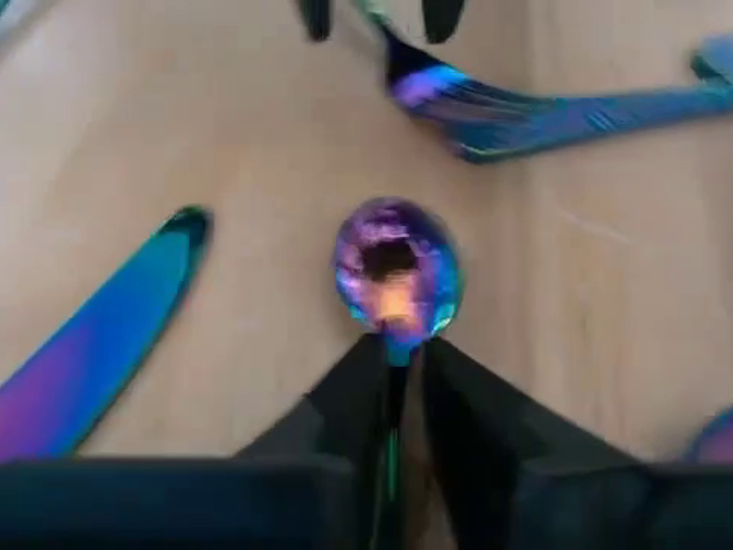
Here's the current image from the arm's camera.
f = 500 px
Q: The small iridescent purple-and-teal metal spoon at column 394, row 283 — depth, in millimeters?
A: around 110 mm
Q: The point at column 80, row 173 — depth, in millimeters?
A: around 123 mm
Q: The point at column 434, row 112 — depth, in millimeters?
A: around 139 mm
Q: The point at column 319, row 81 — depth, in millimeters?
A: around 147 mm
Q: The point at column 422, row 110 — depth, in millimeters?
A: around 140 mm
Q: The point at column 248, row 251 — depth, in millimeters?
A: around 120 mm
